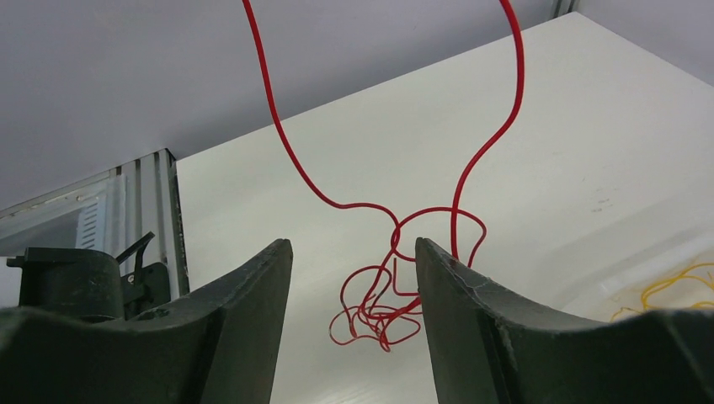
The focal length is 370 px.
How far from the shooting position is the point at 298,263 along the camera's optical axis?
1.342ft

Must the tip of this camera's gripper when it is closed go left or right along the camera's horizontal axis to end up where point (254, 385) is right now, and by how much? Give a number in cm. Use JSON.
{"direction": "left", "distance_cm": 2.5}

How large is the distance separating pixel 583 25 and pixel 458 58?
21.3 cm

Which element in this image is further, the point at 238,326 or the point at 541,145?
the point at 541,145

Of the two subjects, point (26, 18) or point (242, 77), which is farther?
point (242, 77)

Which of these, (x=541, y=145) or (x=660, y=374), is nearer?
(x=660, y=374)

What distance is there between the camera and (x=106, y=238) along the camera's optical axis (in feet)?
1.547

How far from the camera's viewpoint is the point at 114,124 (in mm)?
513

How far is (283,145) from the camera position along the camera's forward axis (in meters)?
0.525

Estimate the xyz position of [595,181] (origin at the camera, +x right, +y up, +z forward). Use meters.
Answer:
(0.275, 0.025, 0.413)

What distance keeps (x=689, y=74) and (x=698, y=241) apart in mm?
277

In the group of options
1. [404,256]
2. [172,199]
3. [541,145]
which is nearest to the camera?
[404,256]

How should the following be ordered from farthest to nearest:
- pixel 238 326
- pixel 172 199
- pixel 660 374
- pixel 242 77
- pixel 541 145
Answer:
pixel 242 77
pixel 172 199
pixel 541 145
pixel 238 326
pixel 660 374

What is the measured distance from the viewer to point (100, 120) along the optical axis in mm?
502

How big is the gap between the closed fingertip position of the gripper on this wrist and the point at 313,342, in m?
0.240

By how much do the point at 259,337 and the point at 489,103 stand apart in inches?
19.74

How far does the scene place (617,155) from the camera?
0.429m

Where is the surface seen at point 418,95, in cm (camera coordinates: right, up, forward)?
(9.5, 16.3, 54.7)

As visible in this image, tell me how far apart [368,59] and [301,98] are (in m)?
0.126

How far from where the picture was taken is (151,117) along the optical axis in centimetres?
52.6

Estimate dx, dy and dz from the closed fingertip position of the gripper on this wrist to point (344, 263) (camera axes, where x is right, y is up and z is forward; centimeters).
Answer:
(-1.0, -4.9, 25.1)

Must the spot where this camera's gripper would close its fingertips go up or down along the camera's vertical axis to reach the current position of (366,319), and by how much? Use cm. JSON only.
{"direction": "down", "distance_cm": 9.8}

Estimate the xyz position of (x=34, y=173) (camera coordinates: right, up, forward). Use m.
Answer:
(-0.461, 0.043, 0.520)

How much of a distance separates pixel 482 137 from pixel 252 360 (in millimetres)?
449

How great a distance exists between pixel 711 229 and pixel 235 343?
47.2 centimetres

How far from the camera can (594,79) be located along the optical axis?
0.512m

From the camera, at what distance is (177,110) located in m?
0.534
